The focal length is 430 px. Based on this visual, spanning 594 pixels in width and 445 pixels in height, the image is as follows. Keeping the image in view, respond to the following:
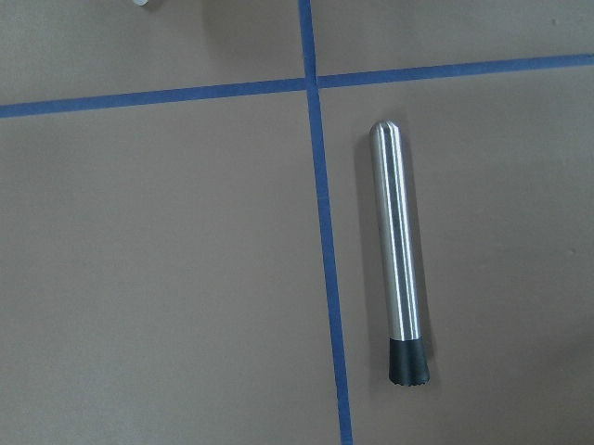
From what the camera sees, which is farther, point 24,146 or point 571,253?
point 571,253

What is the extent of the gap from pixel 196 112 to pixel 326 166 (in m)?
0.113

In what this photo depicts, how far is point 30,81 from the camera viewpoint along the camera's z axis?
1.112 feet

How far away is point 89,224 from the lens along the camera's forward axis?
1.132ft

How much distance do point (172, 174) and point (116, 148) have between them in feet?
0.158

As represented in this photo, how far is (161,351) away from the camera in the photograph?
0.352 metres

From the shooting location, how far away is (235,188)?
0.349 m

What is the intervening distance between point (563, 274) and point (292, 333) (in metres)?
0.234

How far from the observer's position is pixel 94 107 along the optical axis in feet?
1.122

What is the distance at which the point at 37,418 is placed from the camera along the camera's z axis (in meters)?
0.349

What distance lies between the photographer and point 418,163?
0.355 meters

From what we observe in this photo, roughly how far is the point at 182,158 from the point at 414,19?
0.718 feet

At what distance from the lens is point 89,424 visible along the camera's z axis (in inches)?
13.83

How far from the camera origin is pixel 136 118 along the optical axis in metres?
0.344

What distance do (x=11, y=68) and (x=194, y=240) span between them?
7.76 inches

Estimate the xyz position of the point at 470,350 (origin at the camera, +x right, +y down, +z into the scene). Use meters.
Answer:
(0.145, 0.106, 0.363)

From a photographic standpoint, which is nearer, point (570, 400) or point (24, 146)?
point (24, 146)

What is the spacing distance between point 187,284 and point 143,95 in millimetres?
155

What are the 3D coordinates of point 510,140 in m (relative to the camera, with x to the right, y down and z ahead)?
(0.176, -0.070, 0.358)

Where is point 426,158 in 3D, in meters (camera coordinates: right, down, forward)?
(0.106, -0.054, 0.356)
